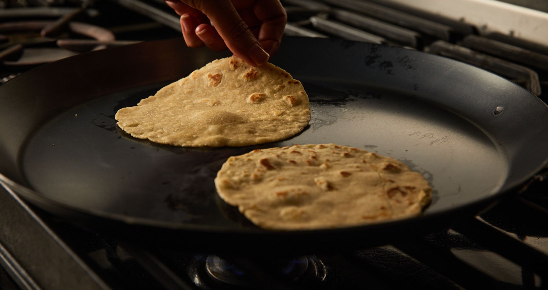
What is the maximum extent of the cooking tortilla at <320, 186> (centimeters)? No need to be exact. 15
please estimate depth for the cooking tortilla at <320, 186>
Report lengths in centimeters. No need to be exact. 54
